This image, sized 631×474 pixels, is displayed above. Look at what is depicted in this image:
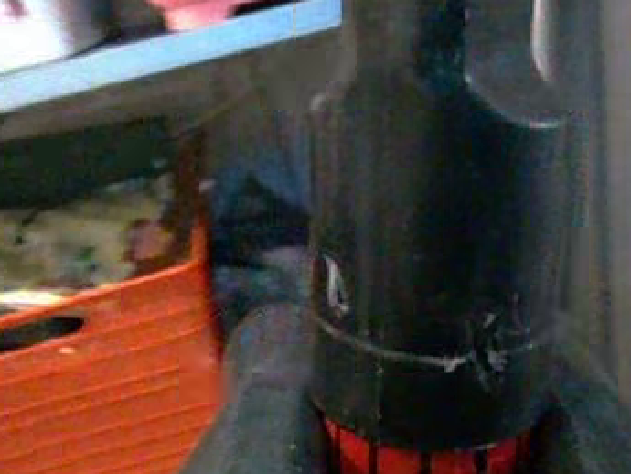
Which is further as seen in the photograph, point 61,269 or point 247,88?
point 247,88

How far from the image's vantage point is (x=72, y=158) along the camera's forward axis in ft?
2.606

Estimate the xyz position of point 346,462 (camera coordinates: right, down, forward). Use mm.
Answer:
(3, 20, 66)

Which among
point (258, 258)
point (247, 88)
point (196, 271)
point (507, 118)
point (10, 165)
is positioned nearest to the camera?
point (507, 118)

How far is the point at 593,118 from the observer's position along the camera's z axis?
622 mm

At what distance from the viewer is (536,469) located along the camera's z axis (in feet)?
0.218

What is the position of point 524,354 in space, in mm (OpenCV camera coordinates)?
(17, 10, 61)

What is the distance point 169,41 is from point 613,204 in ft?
1.244

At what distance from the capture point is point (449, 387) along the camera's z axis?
0.060 meters

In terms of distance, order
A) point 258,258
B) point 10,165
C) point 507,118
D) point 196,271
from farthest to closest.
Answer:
point 10,165
point 258,258
point 196,271
point 507,118

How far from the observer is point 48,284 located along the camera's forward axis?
2.080 feet

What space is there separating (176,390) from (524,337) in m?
0.550

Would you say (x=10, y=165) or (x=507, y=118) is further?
(x=10, y=165)

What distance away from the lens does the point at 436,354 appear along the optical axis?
60 mm

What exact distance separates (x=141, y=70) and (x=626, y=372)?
490 mm

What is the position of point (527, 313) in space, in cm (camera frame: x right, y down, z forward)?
(1.7, 0.6, 6.0)

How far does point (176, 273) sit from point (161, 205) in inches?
7.33

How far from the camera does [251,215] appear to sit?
2.275 feet

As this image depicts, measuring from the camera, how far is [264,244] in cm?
65.9

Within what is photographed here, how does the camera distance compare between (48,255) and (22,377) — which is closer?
(22,377)

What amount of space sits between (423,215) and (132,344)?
53.2 cm

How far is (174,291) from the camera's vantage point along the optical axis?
0.554 metres

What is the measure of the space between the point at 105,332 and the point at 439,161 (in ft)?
1.742
